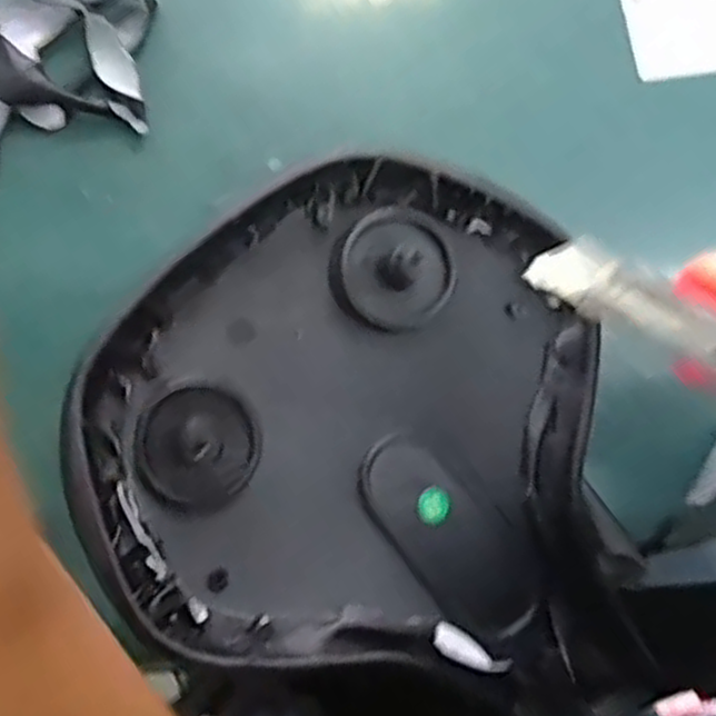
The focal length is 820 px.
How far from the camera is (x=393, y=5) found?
1.163 ft

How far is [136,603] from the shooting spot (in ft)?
0.82

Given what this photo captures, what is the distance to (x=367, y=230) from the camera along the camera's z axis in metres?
0.28

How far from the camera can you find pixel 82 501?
256 mm

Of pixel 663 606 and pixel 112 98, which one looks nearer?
pixel 112 98

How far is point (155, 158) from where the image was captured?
32.4 centimetres

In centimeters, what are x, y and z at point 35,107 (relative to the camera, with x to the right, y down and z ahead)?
(-13.1, -10.2, 30.9)

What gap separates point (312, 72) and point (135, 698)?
0.25 m

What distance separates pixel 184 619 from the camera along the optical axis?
0.26 m

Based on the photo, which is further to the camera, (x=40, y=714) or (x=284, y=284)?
(x=284, y=284)

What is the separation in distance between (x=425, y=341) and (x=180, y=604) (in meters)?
0.12

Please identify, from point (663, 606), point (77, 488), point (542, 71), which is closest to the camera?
point (77, 488)

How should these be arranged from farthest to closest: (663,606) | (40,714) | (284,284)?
(663,606) → (284,284) → (40,714)

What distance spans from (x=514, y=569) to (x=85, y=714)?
151 millimetres

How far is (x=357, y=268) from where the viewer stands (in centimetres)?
28.4

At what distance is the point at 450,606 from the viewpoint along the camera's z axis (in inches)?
11.51

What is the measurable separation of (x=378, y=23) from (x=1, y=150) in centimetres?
17.4

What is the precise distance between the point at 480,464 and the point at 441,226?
0.08m

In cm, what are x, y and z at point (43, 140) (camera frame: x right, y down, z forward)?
(-13.0, -9.0, 31.7)

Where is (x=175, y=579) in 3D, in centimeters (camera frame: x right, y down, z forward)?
(-5.8, 6.9, 26.2)

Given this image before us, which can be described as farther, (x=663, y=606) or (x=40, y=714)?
(x=663, y=606)

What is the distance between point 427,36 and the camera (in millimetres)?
360

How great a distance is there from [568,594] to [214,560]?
0.405ft
